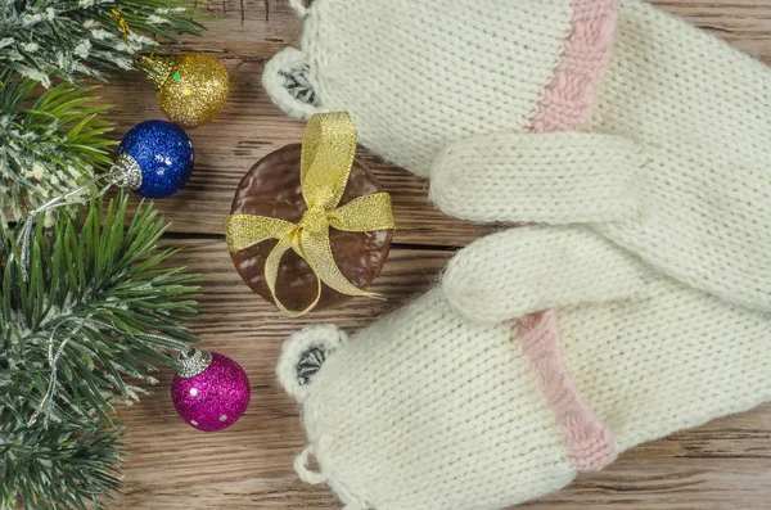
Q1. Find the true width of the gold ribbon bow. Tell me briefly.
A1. The gold ribbon bow has a width of 6.4 centimetres.

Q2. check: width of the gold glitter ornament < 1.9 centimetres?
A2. No

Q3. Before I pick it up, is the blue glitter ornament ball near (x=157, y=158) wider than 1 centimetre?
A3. Yes

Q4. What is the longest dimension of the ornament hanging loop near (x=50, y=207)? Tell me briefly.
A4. The longest measurement of the ornament hanging loop near (x=50, y=207) is around 4.8 centimetres.

